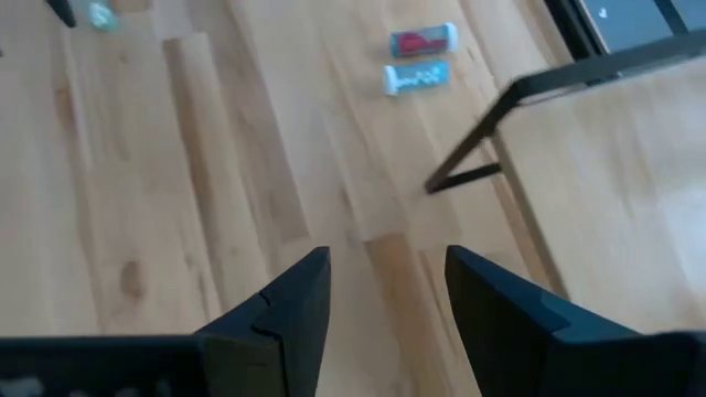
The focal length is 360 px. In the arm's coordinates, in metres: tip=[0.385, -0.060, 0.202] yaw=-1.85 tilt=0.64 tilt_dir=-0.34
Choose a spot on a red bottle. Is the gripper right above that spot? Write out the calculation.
Red bottle: at (423, 41)
Going straight down, the gripper lands at: (362, 287)
Error right in the image ≈ 0.058 m
Error up in the image ≈ 0.236 m
Image right, in the arm's axes = (cos(yaw), sin(yaw)) = (cos(-1.85), sin(-1.85)) = (-0.276, -0.961)
Image up, in the arm's axes = (-sin(yaw), cos(yaw)) = (0.961, -0.276)
Move = error right × image right + error up × image up = 0.058 × (-0.276, -0.961) + 0.236 × (0.961, -0.276) = (0.211, -0.121) m
New position = tip + move = (0.385, -0.060) + (0.211, -0.121) = (0.596, -0.181) m
Distance to move = √(0.211² + (-0.121)²) = 0.243 m
Lined up (within 0.02 m)? 0.243 ≥ 0.02, so no
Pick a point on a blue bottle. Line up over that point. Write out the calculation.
Blue bottle: at (414, 75)
Going straight down, the gripper lands at: (362, 287)
Error right in the image ≈ 0.049 m
Error up in the image ≈ 0.201 m
Image right, in the arm's axes = (cos(yaw), sin(yaw)) = (cos(-1.85), sin(-1.85)) = (-0.276, -0.961)
Image up, in the arm's axes = (-sin(yaw), cos(yaw)) = (0.961, -0.276)
Move = error right × image right + error up × image up = 0.049 × (-0.276, -0.961) + 0.201 × (0.961, -0.276) = (0.180, -0.103) m
New position = tip + move = (0.385, -0.060) + (0.180, -0.103) = (0.565, -0.163) m
Distance to move = √(0.180² + (-0.103)²) = 0.207 m
Already lined up (within 0.02 m)? 0.207 ≥ 0.02, so no
